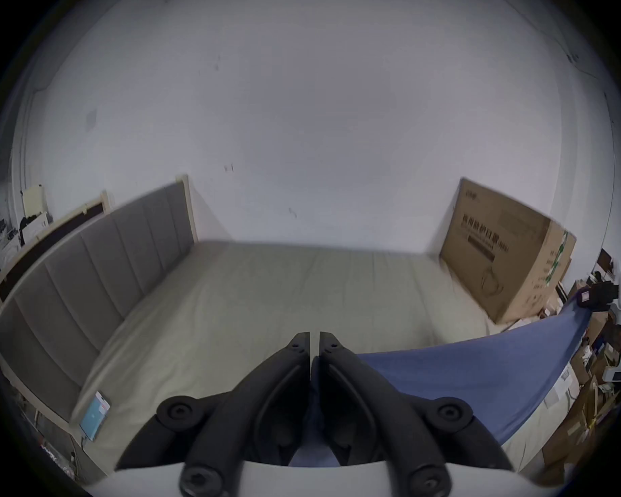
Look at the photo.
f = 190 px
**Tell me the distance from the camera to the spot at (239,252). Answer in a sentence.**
It's about 92.5 cm away.

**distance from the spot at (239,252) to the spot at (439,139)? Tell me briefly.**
Close to 119.0 cm.

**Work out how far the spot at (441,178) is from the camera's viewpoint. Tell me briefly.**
Maybe 83.9 cm.

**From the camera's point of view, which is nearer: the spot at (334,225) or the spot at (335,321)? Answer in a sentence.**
Pretty sure it's the spot at (335,321).

